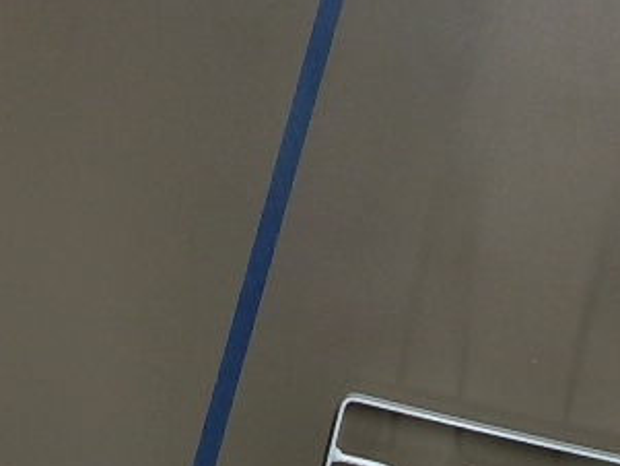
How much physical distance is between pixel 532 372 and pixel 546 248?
2.15 inches

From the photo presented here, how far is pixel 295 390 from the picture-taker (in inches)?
16.62

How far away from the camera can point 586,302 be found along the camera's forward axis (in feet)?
1.358

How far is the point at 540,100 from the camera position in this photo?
0.419 metres

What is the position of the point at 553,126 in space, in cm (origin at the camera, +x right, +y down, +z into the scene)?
(10.6, -4.6, 41.8)

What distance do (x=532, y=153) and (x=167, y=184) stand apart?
0.532 ft

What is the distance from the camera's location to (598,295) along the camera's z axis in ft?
1.357

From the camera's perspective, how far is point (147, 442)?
42.7 centimetres

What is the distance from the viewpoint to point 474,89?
0.421m

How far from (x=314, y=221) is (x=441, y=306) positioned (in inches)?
2.67

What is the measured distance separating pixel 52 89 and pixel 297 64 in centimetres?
11.2

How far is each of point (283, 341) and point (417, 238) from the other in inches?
2.96

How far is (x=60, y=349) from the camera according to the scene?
0.432 m

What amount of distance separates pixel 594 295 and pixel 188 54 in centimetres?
20.9

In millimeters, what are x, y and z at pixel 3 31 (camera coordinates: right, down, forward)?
(-140, -91, 439)

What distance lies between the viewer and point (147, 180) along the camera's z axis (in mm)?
431

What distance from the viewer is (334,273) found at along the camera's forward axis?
1.388 feet

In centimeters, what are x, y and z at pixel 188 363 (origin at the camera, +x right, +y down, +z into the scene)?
(-5.5, 5.9, 42.7)
